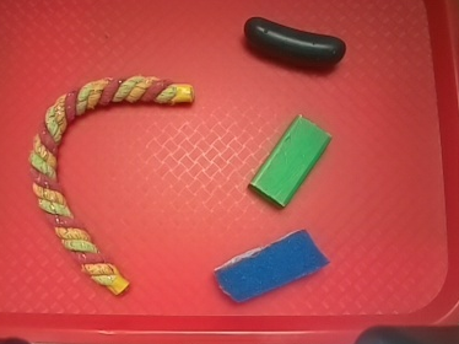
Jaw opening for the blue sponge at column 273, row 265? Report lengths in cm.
Approximately 2.9 cm.
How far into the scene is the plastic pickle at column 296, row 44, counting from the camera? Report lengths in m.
Looks like 0.287 m.
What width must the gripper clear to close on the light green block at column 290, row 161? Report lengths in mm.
About 31 mm across.
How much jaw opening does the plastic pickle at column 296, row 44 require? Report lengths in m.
0.021 m or so.
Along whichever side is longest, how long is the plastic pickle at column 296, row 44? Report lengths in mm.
That's around 74 mm.
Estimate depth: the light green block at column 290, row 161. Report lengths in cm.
Around 28.0 cm.
